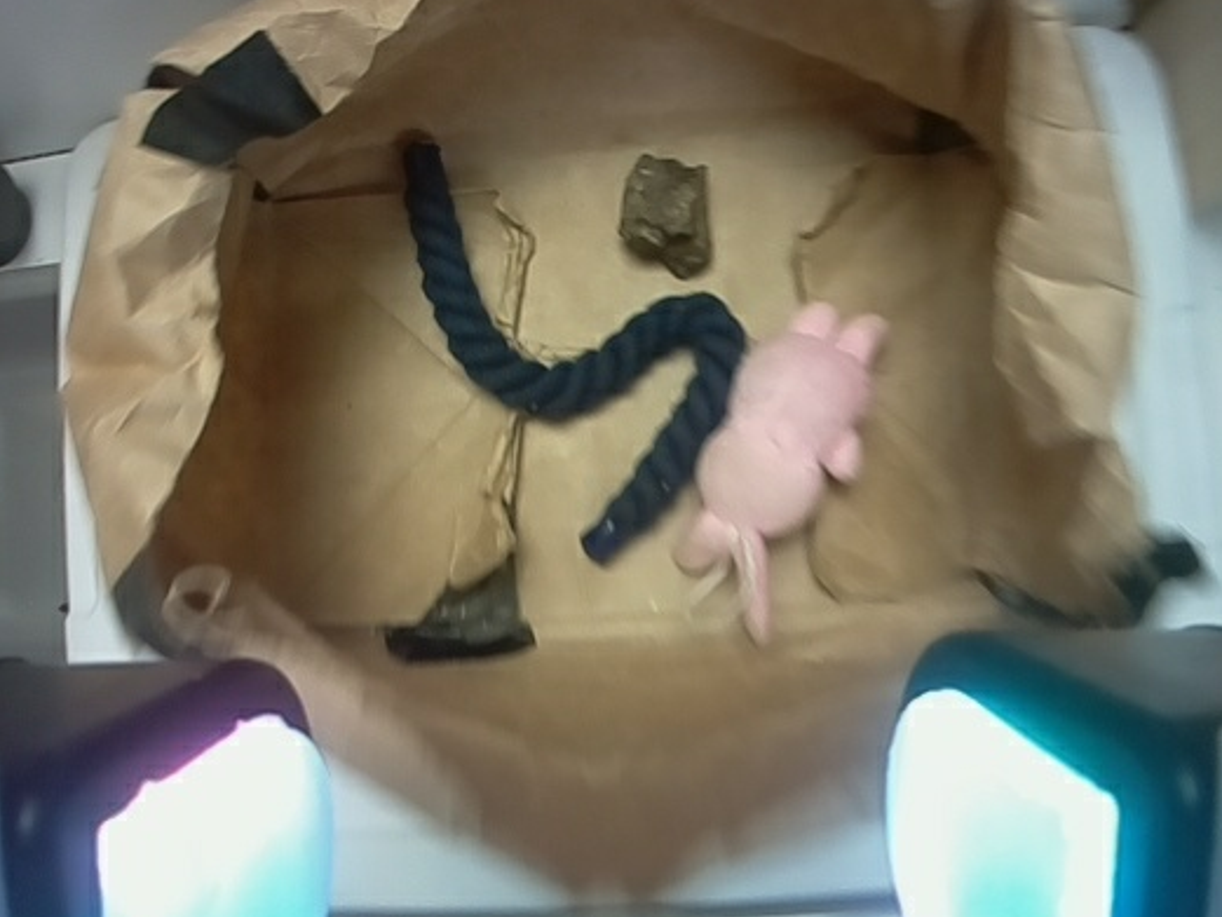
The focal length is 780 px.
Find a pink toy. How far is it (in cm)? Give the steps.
Position in the image: (798, 397)
Edge pixels: (715, 434), (824, 482)
Apparent size = √((824 - 715)² + (482 - 434)²) = 119 px
Actual size ≈ 3.5 cm
Depth = focal length · actual size / apparent size = 780 · 3.5 / 119 = 22.9 cm
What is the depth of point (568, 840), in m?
0.15
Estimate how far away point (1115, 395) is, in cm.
15.8
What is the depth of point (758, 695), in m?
0.22
